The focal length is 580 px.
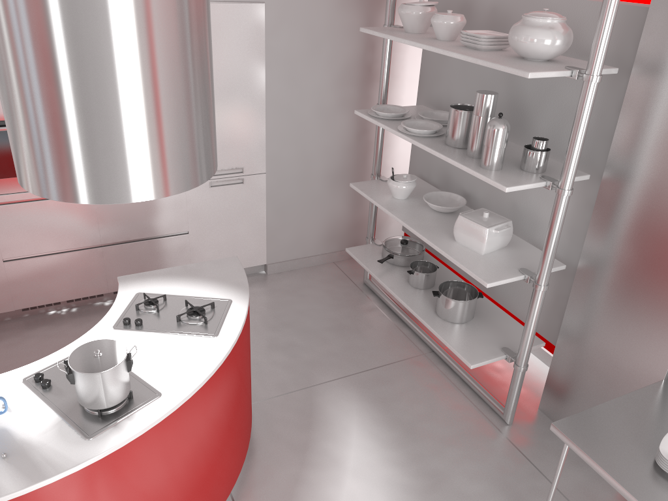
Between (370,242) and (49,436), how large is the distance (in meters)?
2.87

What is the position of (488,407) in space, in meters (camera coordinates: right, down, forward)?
(0.92, 0.93, 3.42)

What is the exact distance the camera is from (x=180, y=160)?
1.77 metres

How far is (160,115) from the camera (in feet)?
5.48

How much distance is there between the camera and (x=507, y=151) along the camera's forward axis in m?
3.14

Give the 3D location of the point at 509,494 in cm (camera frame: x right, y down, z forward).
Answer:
(87, 121, 287)

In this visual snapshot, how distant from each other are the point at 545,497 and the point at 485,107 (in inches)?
77.0

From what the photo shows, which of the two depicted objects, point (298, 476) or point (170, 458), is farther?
point (298, 476)

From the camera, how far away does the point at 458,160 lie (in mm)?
2947

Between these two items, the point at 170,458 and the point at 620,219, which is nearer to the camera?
the point at 170,458

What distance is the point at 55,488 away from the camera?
70.6 inches

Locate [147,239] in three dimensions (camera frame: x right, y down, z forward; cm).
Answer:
(-133, -8, 412)

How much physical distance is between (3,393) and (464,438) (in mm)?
2266

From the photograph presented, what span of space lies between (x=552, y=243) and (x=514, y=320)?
0.87 metres

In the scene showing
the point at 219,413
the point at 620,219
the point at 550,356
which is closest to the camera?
the point at 219,413

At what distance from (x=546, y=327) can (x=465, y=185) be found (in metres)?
1.05

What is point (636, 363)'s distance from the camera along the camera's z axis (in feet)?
9.07

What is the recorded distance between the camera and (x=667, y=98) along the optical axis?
7.93ft

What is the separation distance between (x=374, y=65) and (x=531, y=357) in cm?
237

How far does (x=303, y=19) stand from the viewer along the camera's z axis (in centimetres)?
392

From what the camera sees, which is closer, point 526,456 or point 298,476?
point 298,476

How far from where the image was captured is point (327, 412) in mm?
3317

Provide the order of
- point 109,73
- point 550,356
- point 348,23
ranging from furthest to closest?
point 348,23 > point 550,356 > point 109,73
